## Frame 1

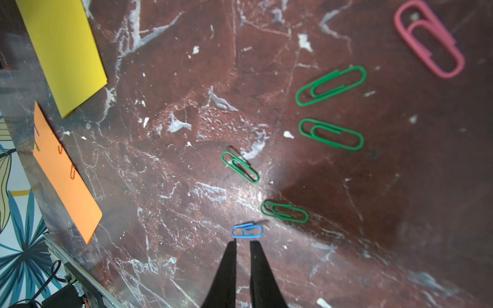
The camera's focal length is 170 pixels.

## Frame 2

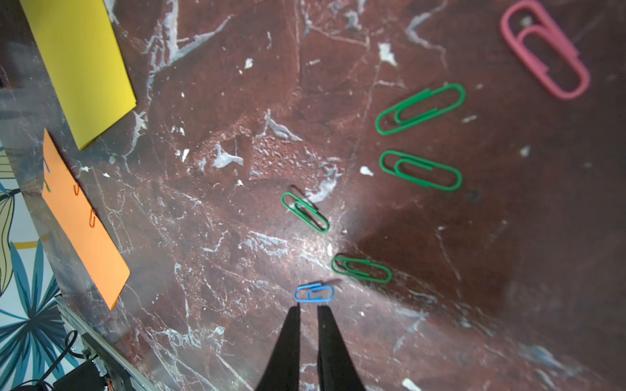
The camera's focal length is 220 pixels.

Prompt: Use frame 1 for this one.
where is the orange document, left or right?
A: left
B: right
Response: A

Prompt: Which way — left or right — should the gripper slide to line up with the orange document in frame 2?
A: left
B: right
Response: A

